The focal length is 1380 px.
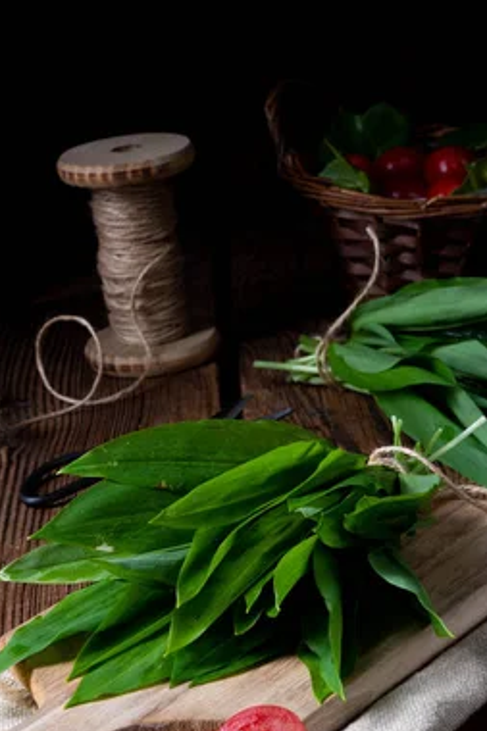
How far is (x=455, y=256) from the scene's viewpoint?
231cm

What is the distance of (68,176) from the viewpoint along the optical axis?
87.8 inches

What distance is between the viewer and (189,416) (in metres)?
2.15

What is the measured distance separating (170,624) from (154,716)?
5.3 inches

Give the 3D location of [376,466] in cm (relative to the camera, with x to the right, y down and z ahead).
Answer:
(15, 11, 154)

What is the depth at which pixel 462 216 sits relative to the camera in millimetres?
2236

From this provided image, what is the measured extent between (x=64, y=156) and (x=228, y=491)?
1.01m

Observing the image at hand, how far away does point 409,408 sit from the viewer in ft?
6.36

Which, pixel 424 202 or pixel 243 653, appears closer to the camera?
pixel 243 653

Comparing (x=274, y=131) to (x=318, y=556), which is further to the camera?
(x=274, y=131)

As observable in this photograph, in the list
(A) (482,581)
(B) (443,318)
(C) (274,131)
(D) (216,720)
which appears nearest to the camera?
(D) (216,720)

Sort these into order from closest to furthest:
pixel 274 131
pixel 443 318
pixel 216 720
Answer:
pixel 216 720 < pixel 443 318 < pixel 274 131

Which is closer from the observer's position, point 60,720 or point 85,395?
point 60,720

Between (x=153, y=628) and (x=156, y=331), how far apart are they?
1.05 metres

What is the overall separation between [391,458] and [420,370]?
13.3 inches

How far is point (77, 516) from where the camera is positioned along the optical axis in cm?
148

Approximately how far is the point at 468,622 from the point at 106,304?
1.25 m

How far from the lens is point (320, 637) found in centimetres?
133

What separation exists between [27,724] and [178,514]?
26 cm

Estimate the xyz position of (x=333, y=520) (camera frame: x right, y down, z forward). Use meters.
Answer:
(0.09, 0.15, 1.38)

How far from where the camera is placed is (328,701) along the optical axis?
1285 mm

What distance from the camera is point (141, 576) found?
1380 mm

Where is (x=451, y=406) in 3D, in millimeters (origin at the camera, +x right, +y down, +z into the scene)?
(288, 57, 1904)
